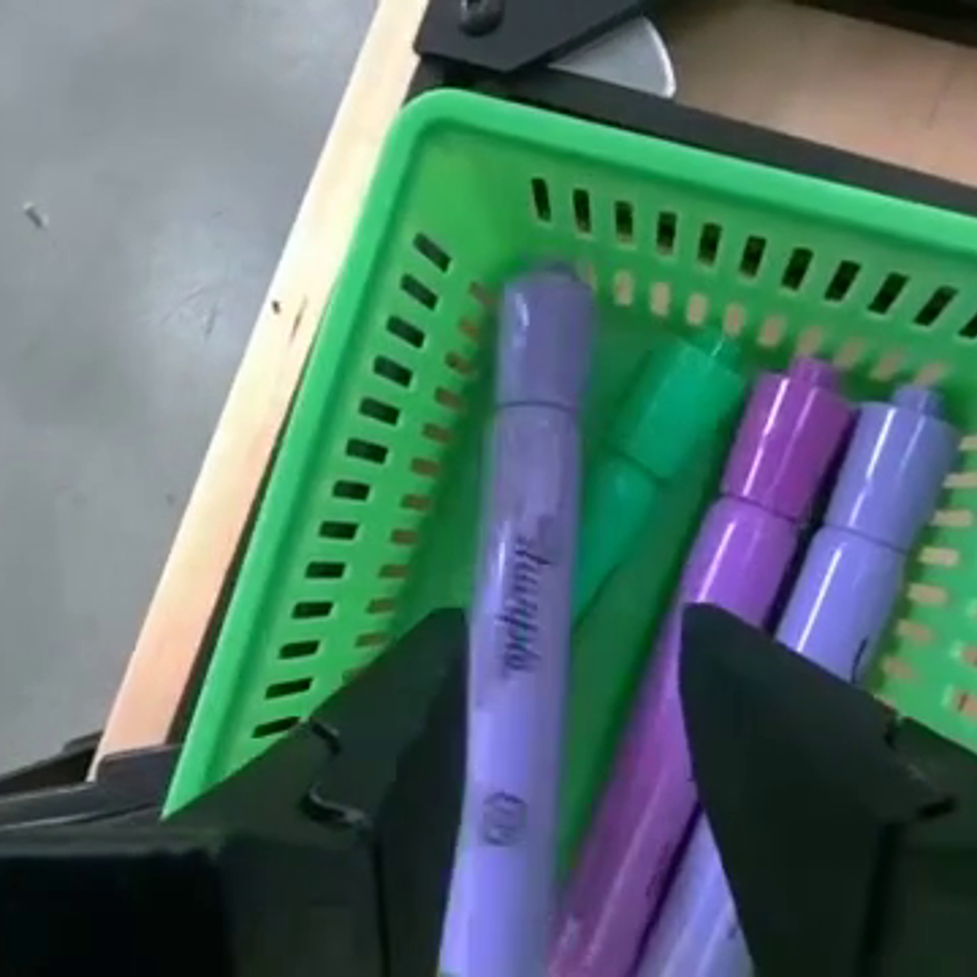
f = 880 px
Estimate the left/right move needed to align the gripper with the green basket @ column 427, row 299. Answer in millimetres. Close to 23 millimetres left.
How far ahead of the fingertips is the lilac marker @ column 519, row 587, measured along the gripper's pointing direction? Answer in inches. 1.7 inches more.
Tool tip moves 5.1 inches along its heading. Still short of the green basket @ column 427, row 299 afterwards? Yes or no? no
